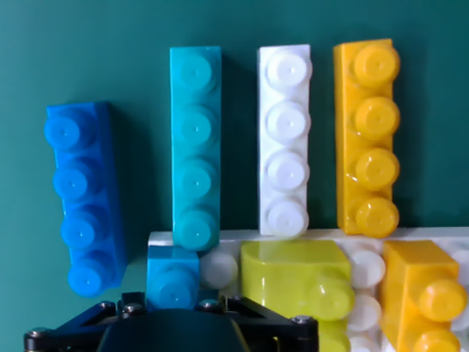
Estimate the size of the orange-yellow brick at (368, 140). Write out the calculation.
Real size: about 12.3 cm
Edge pixels: (366, 42), (370, 236)
Size in pixels = sqrt((370 - 366)^2 + (236 - 42)^2) = 194 px
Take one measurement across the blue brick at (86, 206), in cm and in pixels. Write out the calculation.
Real size: about 12.0 cm
Edge pixels: (74, 105), (98, 294)
Size in pixels = sqrt((98 - 74)^2 + (294 - 105)^2) = 191 px
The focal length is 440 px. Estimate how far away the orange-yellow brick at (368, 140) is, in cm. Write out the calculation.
Distance = focal length * real size / size in pixels = 440 * 12.3 / 194 = 27.9 cm
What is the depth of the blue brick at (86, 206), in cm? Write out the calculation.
Distance = focal length * real size / size in pixels = 440 * 12.0 / 191 = 27.6 cm
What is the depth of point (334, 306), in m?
0.256
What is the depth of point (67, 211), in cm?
28.7
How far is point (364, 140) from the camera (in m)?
0.283
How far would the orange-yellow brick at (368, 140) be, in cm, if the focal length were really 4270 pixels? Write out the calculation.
Distance = focal length * real size / size in pixels = 4270 * 12.3 / 194 = 270.7 cm
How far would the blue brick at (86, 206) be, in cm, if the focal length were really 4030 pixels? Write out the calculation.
Distance = focal length * real size / size in pixels = 4030 * 12.0 / 191 = 253.2 cm
